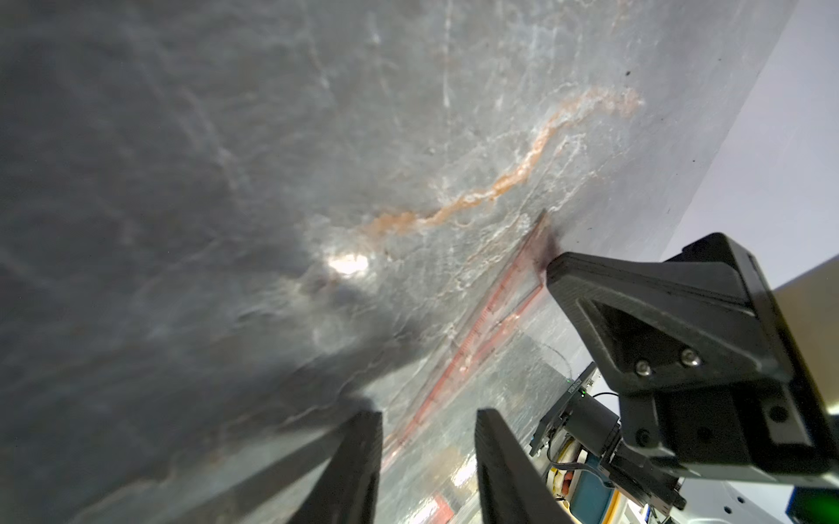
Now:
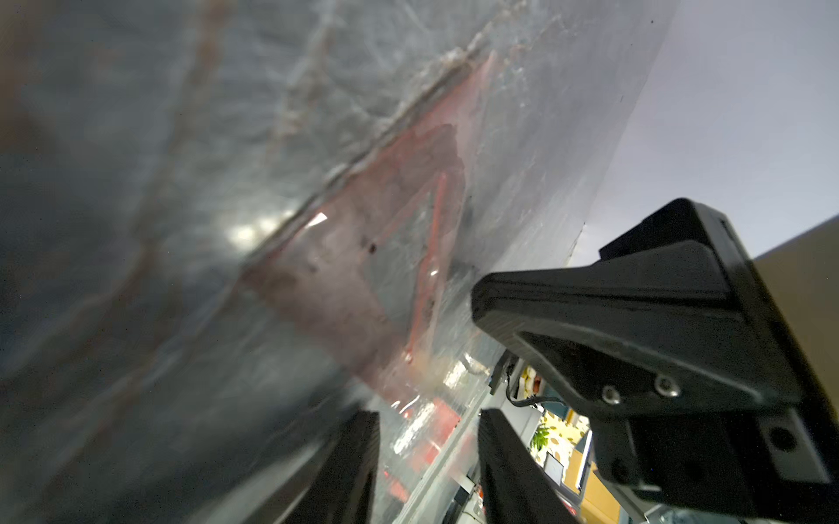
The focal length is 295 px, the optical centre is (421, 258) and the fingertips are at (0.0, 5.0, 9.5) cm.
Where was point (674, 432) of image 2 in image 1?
[692, 407]
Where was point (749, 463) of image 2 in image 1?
[749, 432]
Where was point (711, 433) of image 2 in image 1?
[721, 407]
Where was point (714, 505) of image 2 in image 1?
[718, 460]
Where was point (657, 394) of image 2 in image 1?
[681, 364]
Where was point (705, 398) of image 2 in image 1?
[718, 365]
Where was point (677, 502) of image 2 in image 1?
[689, 458]
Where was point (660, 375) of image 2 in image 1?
[686, 347]
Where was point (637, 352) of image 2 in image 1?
[670, 321]
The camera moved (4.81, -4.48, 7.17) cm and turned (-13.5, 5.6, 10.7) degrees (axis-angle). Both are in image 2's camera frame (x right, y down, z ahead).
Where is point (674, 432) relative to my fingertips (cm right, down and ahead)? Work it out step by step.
In image 1: (692, 407)
Lens distortion: small
Without the rotation = (692, 407) rotated by (13.5, -5.6, -10.7) degrees = (642, 279)
Shift in y = 279 - 432 = -153 px
Pixels from centre = 279 - 258 = 21 px
Depth = (focal length * move down - pixels from centre * move ahead) / shift = (295 * (-4.48) - 21 * 7.17) / (-153) = (-1321.6 - 150.57) / (-153) = -1472.17 / (-153) = 9.6 cm
Right of the camera ~ 8.3 cm
Down from the camera ~ 5.3 cm
Offset = (right, down, depth) - fingertips = (8.3, 5.3, 9.6) - (0.0, 5.0, 9.5) = (8.3, 0.3, 0.1) cm
Would the fingertips close on that exact spot? no
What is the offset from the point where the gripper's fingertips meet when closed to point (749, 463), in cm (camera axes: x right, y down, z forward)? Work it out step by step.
In image 1: (749, 432)
Lens distortion: small
Without the rotation = (749, 432) rotated by (13.5, -5.6, -10.7) degrees = (686, 289)
Shift in y = 289 - 463 = -174 px
Pixels from centre = 289 - 258 = 31 px
Depth = (focal length * move down - pixels from centre * move ahead) / shift = (295 * (-4.48) - 31 * 7.17) / (-174) = (-1321.6 - 222.27) / (-174) = -1543.87 / (-174) = 8.9 cm
Right of the camera ~ 10.0 cm
Down from the camera ~ 5.8 cm
Offset = (right, down, depth) - fingertips = (10.0, 5.8, 8.9) - (0.0, 5.0, 9.5) = (10.0, 0.8, -0.6) cm
Would the fingertips close on that exact spot? no
